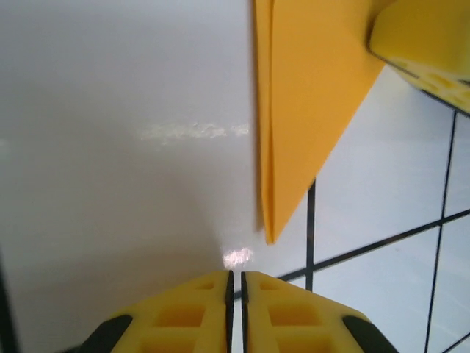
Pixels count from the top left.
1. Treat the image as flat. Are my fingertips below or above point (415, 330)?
The fingertips appear above point (415, 330) in the image.
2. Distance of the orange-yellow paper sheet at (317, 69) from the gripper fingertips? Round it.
Around 8 cm, I'd say.
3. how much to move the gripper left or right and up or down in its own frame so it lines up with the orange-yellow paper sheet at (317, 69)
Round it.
The gripper should go 3 cm right and 6 cm up.
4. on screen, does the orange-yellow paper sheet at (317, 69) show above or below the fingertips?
In the picture, the orange-yellow paper sheet at (317, 69) is above the fingertips.
